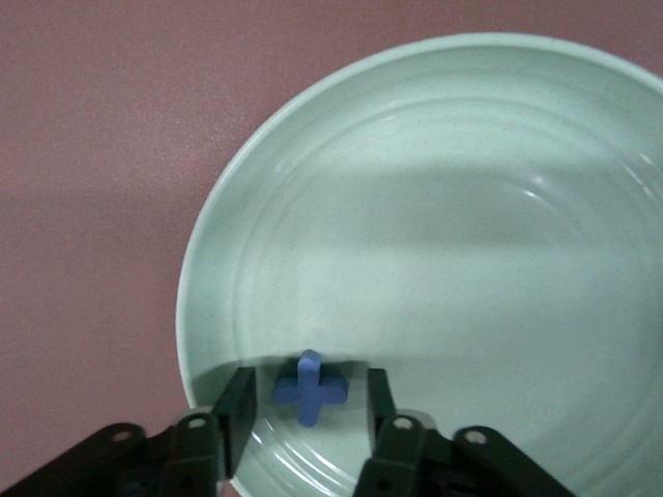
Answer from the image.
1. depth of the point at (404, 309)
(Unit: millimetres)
Its depth is about 157 mm.
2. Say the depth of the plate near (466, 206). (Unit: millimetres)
148 mm from the camera.
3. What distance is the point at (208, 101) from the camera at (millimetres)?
Roughly 153 mm.
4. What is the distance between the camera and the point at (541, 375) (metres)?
It's 0.157 m away.
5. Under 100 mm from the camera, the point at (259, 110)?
no
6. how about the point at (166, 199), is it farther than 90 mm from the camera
yes
